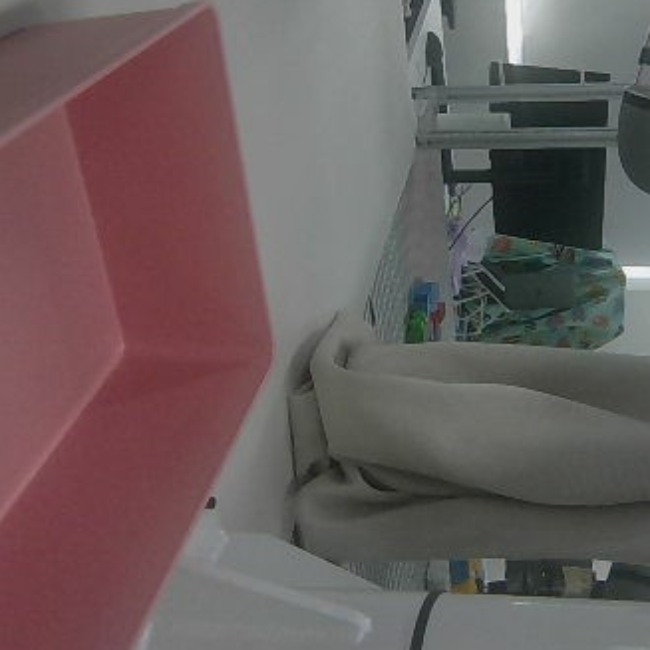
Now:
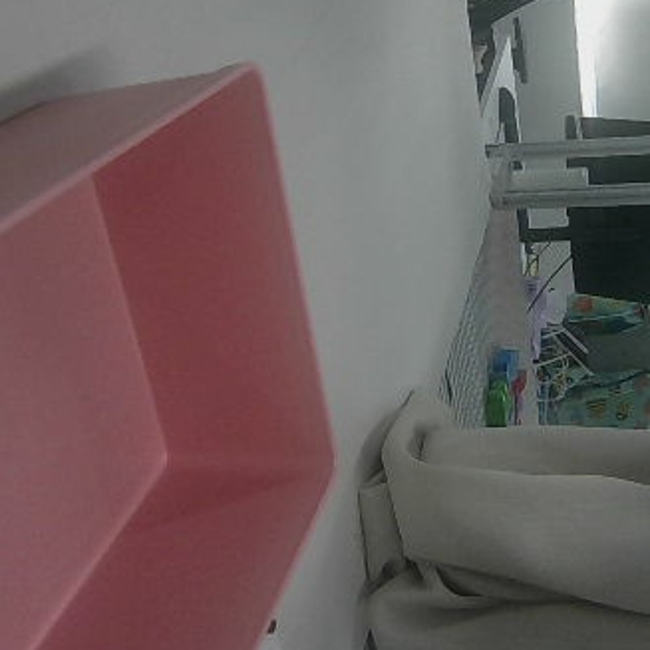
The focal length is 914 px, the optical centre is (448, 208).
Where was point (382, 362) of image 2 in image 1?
[311, 284]
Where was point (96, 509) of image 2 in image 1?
[65, 387]
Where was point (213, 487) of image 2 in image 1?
[166, 373]
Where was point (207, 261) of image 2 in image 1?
[164, 174]
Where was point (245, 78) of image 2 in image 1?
[202, 15]
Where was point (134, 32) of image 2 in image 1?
out of view
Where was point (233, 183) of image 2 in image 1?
[189, 106]
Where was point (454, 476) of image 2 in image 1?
[375, 383]
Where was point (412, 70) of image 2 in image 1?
[343, 12]
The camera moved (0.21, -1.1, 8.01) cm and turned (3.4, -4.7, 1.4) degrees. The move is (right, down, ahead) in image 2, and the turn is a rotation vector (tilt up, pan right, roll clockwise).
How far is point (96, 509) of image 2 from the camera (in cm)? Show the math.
In image 1: (65, 387)
Lens distortion: small
Corrected for the turn = (65, 387) rotated by (-3.4, 4.7, -1.4) degrees = (151, 446)
Shift in y = 446 - 509 = -63 px
Pixels from centre = 446 - 208 = 238 px
Depth = (focal length * move down - pixels from centre * move ahead) / shift = (914 * (-1.1) - 238 * 8.01) / (-63) = (-1005.4 - 1906.38) / (-63) = -2911.78 / (-63) = 46.2 cm
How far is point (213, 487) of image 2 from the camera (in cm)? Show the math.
In image 1: (166, 373)
Lens distortion: small
Corrected for the turn = (166, 373) rotated by (-3.4, 4.7, -1.4) degrees = (248, 431)
Shift in y = 431 - 487 = -56 px
Pixels from centre = 431 - 208 = 223 px
Depth = (focal length * move down - pixels from centre * move ahead) / shift = (914 * (-1.1) - 223 * 8.01) / (-56) = (-1005.4 - 1786.23) / (-56) = -2791.63 / (-56) = 49.9 cm
